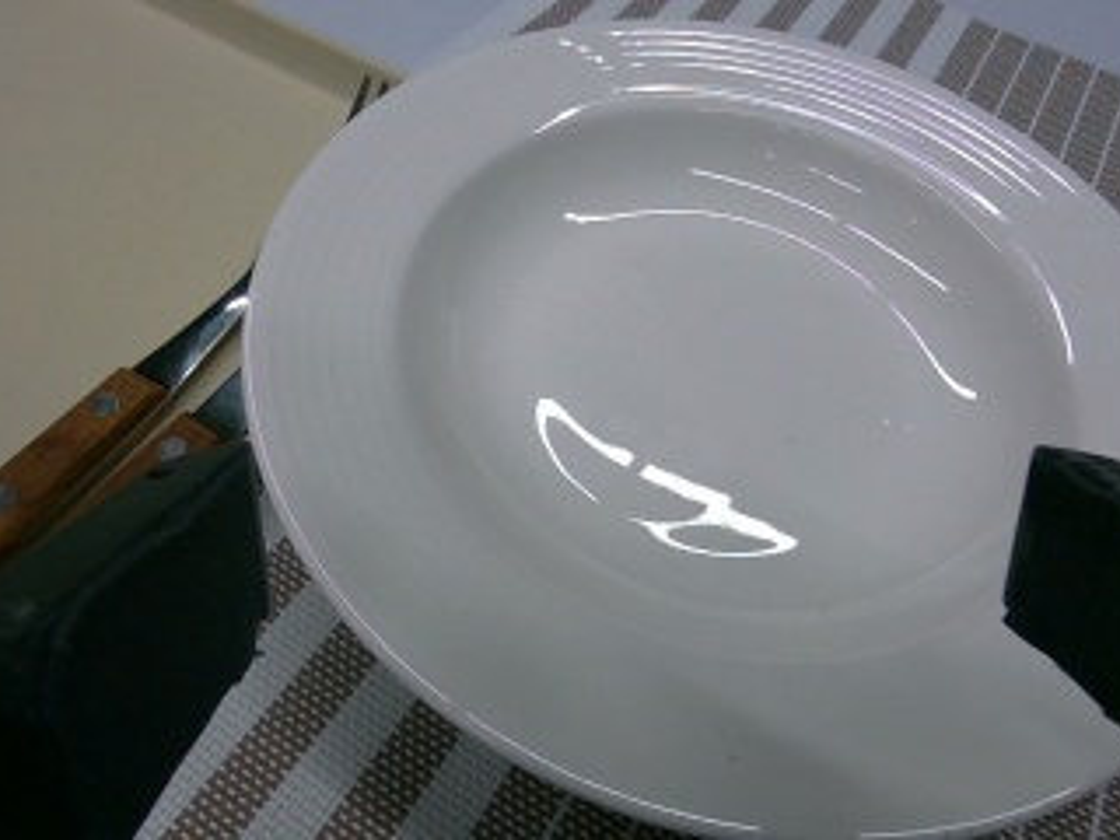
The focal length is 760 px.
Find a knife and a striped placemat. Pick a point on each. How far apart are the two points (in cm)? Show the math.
Knife: at (50, 474), depth ≈ 15.2 cm
Striped placemat: at (327, 761), depth ≈ 14.0 cm
Offset in the image plane ≈ 7.9 cm
Depth offset = 15.2 - 14.0 = 1.2 cm
Straight-line distance = √(offset in the image plane² + depth offset²) = √(7.9² + 1.2²) = 8.0 cm
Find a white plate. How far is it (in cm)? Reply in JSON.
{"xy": [698, 306], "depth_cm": 19.8}
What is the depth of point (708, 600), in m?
0.15
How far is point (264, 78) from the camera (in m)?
0.24
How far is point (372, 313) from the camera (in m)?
0.16
